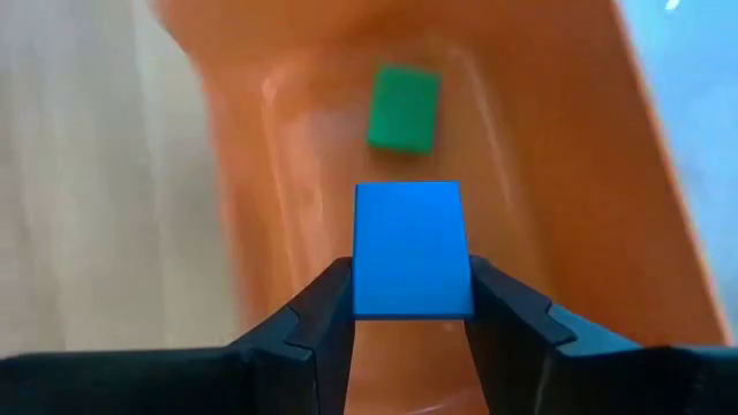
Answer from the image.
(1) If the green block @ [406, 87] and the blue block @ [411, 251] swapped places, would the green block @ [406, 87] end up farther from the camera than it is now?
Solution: no
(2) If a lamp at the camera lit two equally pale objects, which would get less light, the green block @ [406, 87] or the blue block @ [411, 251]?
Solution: the green block
